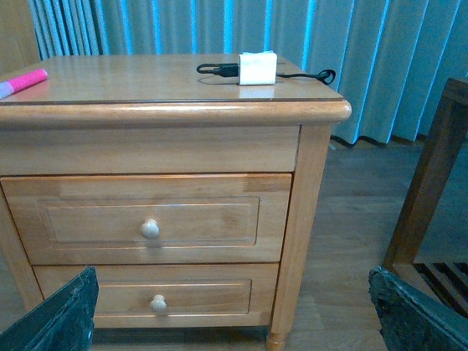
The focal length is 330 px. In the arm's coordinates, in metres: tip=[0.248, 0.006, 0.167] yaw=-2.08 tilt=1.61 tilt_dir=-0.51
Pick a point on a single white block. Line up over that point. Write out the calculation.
Single white block: pixel (257, 67)
Spot straight below the gripper: below the picture
Offset right in the picture ≈ 0.062 m
Offset up in the picture ≈ 0.373 m
Picture right, in the arm's axes = (cos(yaw), sin(yaw)) = (cos(-2.08), sin(-2.08)) = (-0.487, -0.873)
Picture up, in the arm's axes = (-sin(yaw), cos(yaw)) = (0.873, -0.487)
Move = offset right · picture right + offset up · picture up = 0.062 · (-0.487, -0.873) + 0.373 · (0.873, -0.487) = (0.295, -0.236) m
Goal = tip + move = (0.248, 0.006) + (0.295, -0.236) = (0.543, -0.230) m
Distance to move = √(0.295² + (-0.236)²) = 0.378 m
Lined up to begin with (within 0.02 m)? 0.378 ≥ 0.02, so no
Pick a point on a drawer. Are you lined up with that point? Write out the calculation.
Drawer: pixel (208, 222)
Spot straight below the gripper: below the picture
Offset right in the picture ≈ -0.003 m
Offset up in the picture ≈ 0.311 m
Picture right, in the arm's axes = (cos(yaw), sin(yaw)) = (cos(-2.08), sin(-2.08)) = (-0.487, -0.873)
Picture up, in the arm's axes = (-sin(yaw), cos(yaw)) = (0.873, -0.487)
Move = offset right · picture right + offset up · picture up = -0.003 · (-0.487, -0.873) + 0.311 · (0.873, -0.487) = (0.273, -0.149) m
Goal = tip + move = (0.248, 0.006) + (0.273, -0.149) = (0.521, -0.143) m
Distance to move = √(0.273² + (-0.149)²) = 0.311 m
Lined up (within 0.02 m)? 0.311 ≥ 0.02, so no
